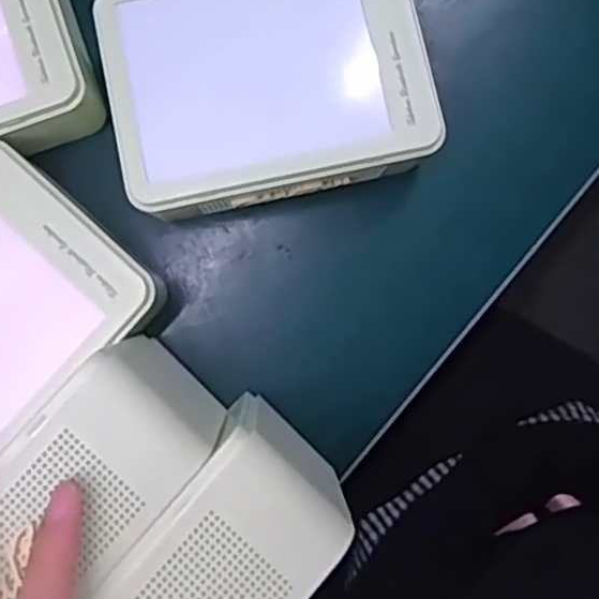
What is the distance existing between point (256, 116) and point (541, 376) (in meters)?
0.344

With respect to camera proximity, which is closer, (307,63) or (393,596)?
(307,63)

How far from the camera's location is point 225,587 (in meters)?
0.256

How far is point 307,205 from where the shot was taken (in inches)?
14.16

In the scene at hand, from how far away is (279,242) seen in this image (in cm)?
36.0

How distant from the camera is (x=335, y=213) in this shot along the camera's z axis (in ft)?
1.180

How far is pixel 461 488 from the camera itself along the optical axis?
51.4 centimetres

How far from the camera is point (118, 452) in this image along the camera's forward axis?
0.255 m

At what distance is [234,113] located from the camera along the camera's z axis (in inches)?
12.21

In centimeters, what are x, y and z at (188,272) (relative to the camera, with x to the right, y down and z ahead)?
(-5.5, -1.5, 36.0)

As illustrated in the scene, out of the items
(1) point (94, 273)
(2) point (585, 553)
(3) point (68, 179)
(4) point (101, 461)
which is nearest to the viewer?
(4) point (101, 461)

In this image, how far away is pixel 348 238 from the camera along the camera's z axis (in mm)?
362

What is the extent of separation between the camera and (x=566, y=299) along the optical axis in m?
0.932

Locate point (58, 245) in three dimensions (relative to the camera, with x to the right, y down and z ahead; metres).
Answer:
(-0.101, -0.023, 0.305)

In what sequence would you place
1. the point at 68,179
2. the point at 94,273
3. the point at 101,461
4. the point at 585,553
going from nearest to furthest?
the point at 101,461, the point at 94,273, the point at 68,179, the point at 585,553

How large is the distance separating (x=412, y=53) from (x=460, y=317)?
131mm

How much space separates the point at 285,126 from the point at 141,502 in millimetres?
159

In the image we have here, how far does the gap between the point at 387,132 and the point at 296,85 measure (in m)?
0.045

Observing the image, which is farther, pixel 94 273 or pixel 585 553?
pixel 585 553

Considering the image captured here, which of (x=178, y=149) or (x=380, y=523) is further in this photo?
(x=380, y=523)

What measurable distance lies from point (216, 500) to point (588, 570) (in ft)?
1.104

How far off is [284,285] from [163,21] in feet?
0.450

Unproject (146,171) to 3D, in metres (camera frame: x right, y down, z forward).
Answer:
(-0.066, -0.055, 0.307)
